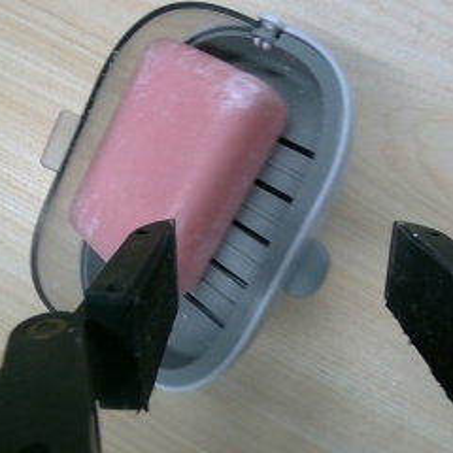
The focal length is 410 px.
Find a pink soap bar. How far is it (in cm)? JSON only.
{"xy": [197, 123], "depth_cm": 14.4}
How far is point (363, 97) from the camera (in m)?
0.175
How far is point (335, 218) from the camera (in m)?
0.183
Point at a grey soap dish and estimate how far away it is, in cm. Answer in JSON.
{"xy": [270, 259], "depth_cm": 14.9}
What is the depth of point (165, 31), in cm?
17.6
